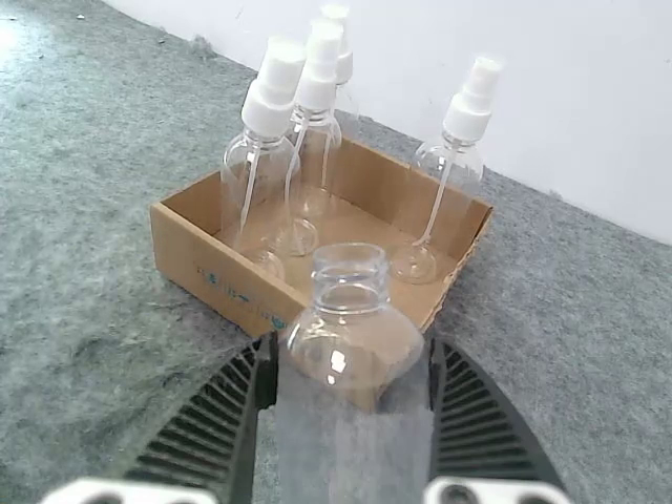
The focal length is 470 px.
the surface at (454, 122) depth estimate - 26.9 centimetres.
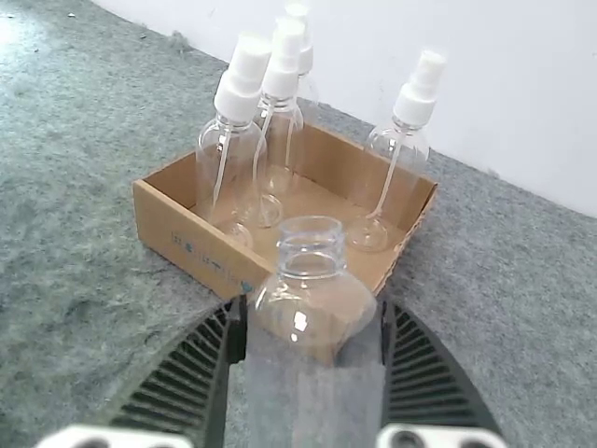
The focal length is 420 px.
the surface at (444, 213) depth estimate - 36.5 centimetres.
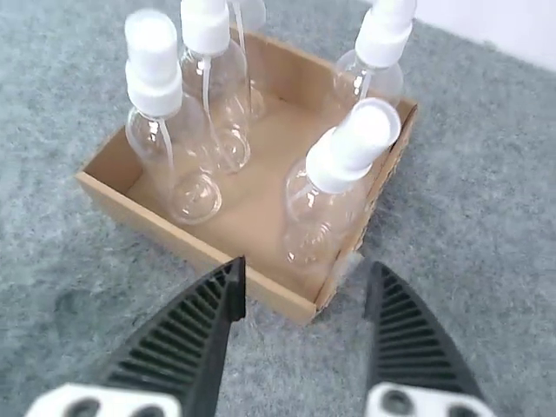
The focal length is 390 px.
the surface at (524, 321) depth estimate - 25.2 centimetres.
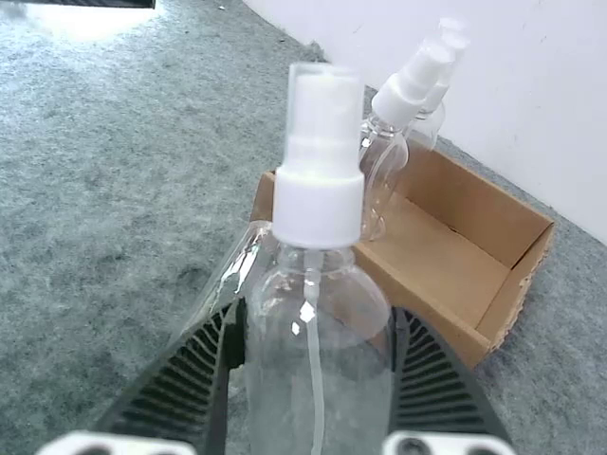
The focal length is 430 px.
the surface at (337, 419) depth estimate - 12.1 centimetres.
